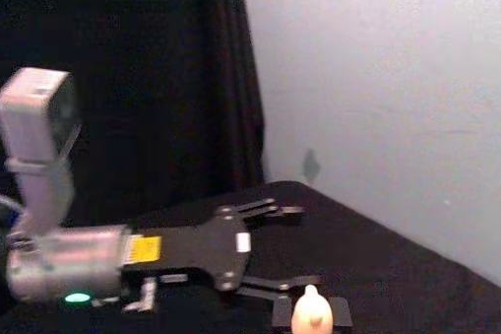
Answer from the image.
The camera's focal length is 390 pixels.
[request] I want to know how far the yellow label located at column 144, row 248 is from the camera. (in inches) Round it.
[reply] 12 in
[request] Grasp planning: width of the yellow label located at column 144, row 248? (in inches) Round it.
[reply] 1 in
